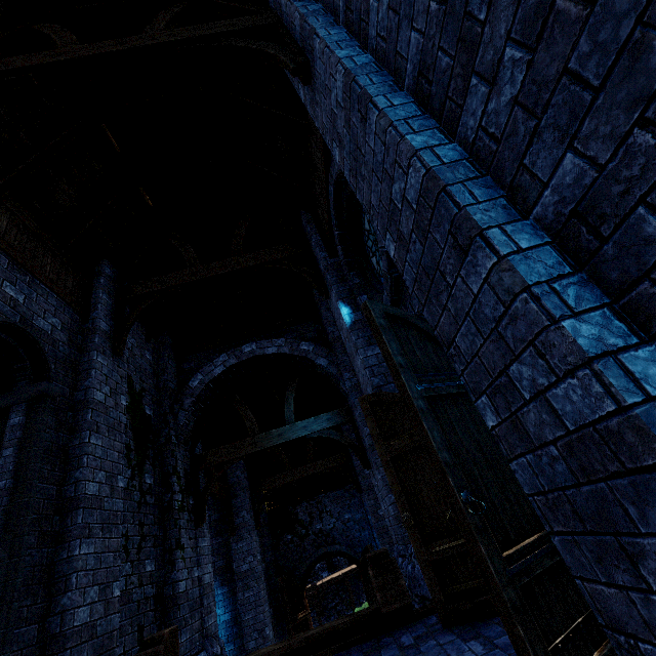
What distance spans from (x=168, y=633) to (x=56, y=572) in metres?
1.62

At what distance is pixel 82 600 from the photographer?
412 centimetres

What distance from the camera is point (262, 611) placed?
11000 millimetres

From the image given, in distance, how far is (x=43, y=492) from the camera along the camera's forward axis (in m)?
4.35

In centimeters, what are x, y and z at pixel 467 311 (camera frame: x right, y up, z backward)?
(80, 10, -187)

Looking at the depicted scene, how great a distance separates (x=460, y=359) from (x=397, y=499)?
2.78 meters

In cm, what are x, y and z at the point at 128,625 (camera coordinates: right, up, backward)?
(-315, -470, -518)

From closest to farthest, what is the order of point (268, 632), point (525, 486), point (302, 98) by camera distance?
point (525, 486)
point (302, 98)
point (268, 632)

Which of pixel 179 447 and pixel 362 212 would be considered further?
pixel 179 447

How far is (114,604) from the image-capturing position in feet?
15.2

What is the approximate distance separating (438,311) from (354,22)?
2.72 metres

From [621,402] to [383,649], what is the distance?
3.99 meters

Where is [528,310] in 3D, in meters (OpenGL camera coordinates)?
(0.86, 0.08, -1.40)

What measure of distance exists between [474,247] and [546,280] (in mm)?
371

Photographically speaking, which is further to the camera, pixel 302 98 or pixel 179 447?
pixel 179 447

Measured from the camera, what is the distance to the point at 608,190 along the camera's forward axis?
4.04ft

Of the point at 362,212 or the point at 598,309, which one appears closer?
the point at 598,309

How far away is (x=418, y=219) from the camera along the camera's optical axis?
2135 millimetres

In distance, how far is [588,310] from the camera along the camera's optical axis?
1.33 m

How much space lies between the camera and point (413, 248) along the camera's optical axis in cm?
233

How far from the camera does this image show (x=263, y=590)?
11.6 meters

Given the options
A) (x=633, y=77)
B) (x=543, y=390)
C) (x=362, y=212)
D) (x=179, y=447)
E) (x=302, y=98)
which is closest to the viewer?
(x=633, y=77)

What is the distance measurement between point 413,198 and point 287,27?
3.61 metres
